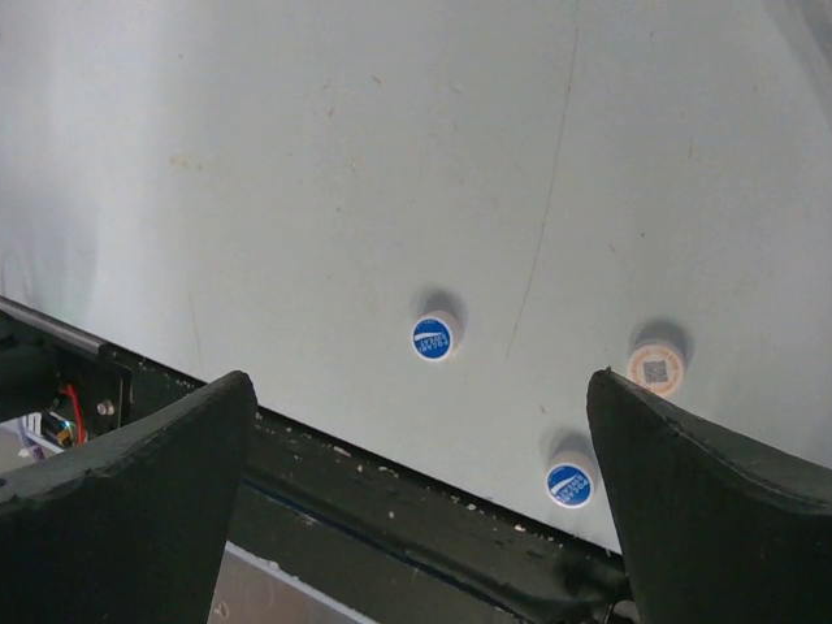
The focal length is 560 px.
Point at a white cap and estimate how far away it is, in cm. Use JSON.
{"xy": [438, 334], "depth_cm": 34.0}
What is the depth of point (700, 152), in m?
0.28
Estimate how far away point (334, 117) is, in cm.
36.4
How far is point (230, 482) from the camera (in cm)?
13.2
